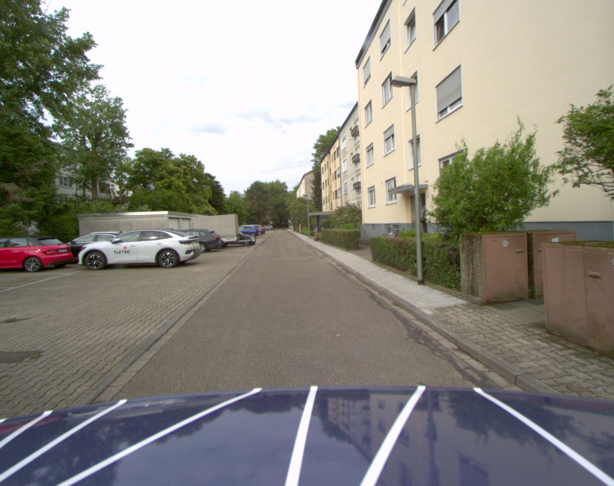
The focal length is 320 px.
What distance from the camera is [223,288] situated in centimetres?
867

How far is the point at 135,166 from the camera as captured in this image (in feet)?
152

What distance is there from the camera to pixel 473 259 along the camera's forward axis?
204 inches

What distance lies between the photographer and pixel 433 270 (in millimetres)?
6470

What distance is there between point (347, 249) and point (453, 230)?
32.5ft

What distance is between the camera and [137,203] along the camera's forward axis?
1485 inches

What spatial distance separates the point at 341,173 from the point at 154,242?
31.0 meters

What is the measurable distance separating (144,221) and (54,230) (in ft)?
16.4

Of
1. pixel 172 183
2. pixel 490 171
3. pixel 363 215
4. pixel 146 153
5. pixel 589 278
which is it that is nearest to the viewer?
pixel 589 278

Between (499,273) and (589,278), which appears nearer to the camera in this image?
(589,278)

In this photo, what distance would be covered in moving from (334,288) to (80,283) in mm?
8573

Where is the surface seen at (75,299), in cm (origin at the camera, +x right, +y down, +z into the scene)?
(-598, 145, 851)

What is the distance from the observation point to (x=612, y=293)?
9.57ft

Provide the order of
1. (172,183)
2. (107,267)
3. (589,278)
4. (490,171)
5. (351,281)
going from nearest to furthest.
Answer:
(589,278) < (490,171) < (351,281) < (107,267) < (172,183)

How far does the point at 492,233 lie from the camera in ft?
18.7

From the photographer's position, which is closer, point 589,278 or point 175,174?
point 589,278

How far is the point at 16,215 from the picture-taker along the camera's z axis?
1543cm

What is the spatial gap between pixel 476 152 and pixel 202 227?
1879 centimetres

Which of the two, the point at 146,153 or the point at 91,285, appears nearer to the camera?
the point at 91,285

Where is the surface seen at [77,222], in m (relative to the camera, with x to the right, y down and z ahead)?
(-16.20, -1.49, 22.88)

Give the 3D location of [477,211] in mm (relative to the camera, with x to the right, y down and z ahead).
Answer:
(3024, -568, 5537)

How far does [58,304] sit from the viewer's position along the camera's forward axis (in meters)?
8.05

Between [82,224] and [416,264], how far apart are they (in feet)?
74.5
